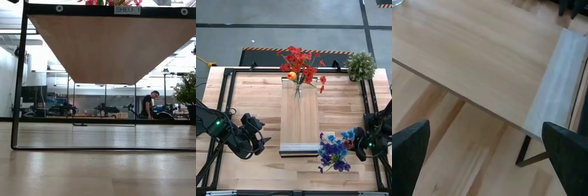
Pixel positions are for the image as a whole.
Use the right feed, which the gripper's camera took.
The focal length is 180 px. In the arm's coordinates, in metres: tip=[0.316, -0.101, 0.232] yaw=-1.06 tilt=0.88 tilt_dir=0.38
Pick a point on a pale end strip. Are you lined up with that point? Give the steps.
Pale end strip: pixel (558, 81)
Spot straight below the gripper: (459, 175)
Offset right in the picture ≈ 0.117 m
Offset up in the picture ≈ 0.100 m
Picture right, in the arm's axes = (cos(yaw), sin(yaw)) = (cos(-1.06), sin(-1.06)) = (0.489, -0.872)
Picture up, in the arm's axes = (-sin(yaw), cos(yaw)) = (0.872, 0.489)
Move = offset right · picture right + offset up · picture up = 0.117 · (0.489, -0.872) + 0.100 · (0.872, 0.489) = (0.144, -0.053) m
Target = tip + move = (0.316, -0.101) + (0.144, -0.053) = (0.460, -0.154) m
Length of the move = √(0.144² + (-0.053)²) = 0.153 m
Lined up (within 0.02 m)? 0.153 ≥ 0.02, so no
